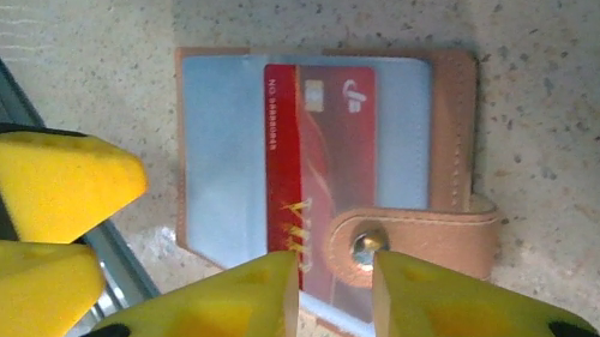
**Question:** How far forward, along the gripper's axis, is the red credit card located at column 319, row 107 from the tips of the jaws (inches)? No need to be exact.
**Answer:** 3 inches or so.

